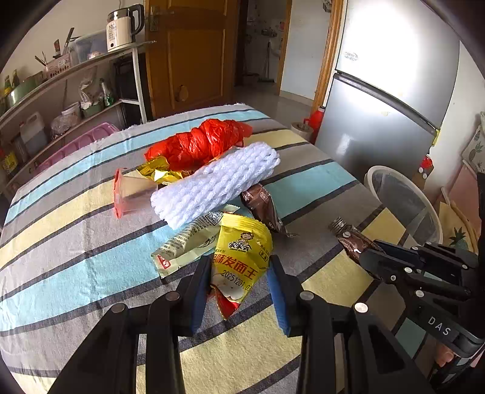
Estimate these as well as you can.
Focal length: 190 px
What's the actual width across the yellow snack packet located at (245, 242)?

about 3.1 cm

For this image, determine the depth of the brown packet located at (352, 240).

about 14.3 cm

